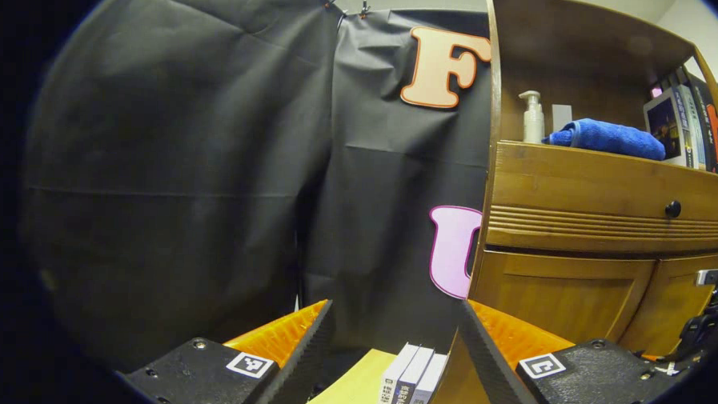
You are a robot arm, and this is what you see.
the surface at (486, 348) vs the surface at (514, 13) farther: surface at (514, 13)
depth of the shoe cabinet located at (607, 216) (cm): 20.0
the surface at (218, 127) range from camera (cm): 37.7
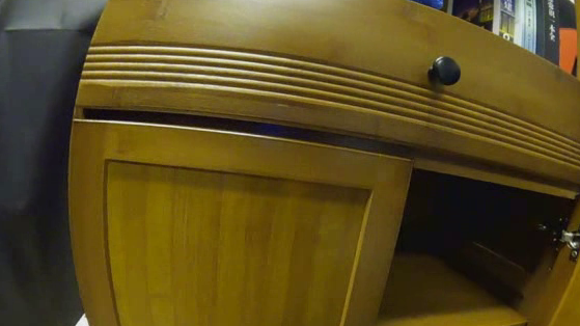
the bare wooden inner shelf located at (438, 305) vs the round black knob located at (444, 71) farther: bare wooden inner shelf
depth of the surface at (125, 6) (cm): 21.4
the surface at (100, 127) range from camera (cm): 21.4
